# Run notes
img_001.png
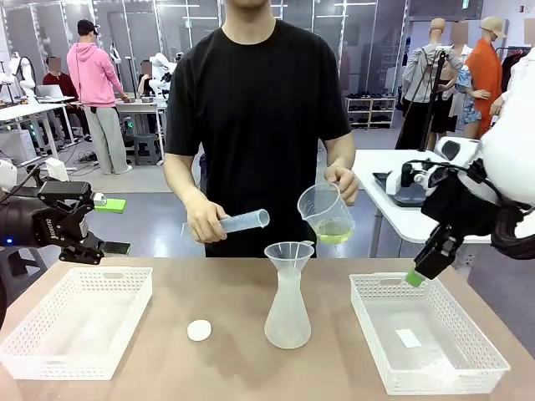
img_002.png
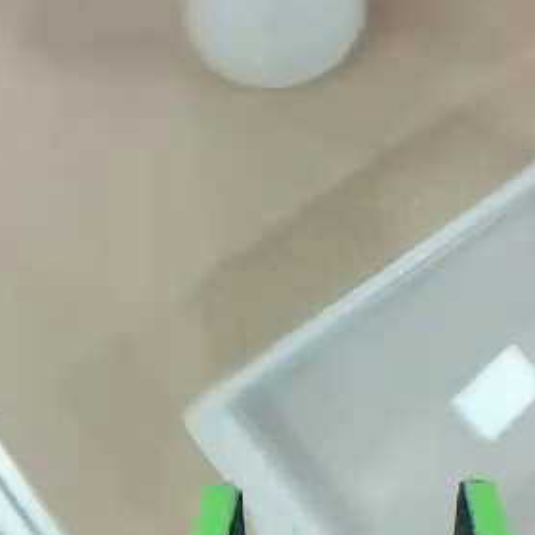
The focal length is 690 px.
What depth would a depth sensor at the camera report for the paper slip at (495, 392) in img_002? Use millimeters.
409 mm

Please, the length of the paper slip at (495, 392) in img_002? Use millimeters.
53 mm

